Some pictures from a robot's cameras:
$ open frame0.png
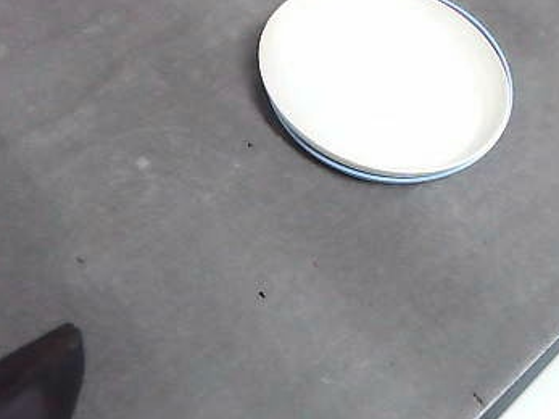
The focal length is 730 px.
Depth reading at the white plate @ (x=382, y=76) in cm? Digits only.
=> 58.2
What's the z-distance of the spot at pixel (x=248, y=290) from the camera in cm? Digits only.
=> 50.6
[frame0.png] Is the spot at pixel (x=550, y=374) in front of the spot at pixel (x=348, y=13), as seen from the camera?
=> Yes.
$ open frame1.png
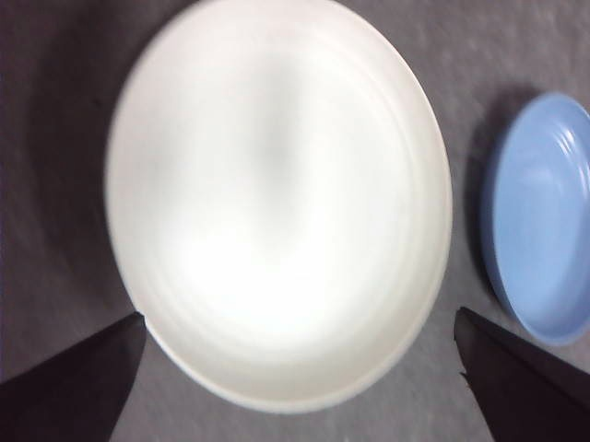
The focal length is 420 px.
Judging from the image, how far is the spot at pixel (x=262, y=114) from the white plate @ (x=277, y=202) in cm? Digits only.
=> 4.8
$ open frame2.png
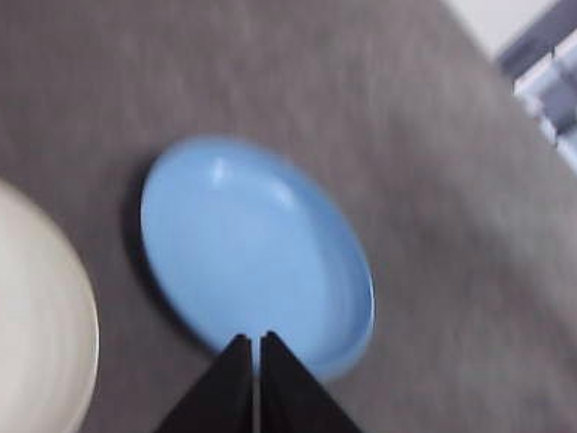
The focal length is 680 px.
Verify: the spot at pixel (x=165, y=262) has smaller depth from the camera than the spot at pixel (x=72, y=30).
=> Yes.
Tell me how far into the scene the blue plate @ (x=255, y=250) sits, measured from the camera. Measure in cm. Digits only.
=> 50.4
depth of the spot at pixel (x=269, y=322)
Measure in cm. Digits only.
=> 47.0
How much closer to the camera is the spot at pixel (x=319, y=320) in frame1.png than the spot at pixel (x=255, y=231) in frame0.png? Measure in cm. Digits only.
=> 28.2
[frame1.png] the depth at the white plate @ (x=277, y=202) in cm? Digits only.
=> 23.1
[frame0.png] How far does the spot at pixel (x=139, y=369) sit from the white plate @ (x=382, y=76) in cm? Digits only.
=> 28.7
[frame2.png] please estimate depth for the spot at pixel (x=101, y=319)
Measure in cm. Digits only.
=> 40.5
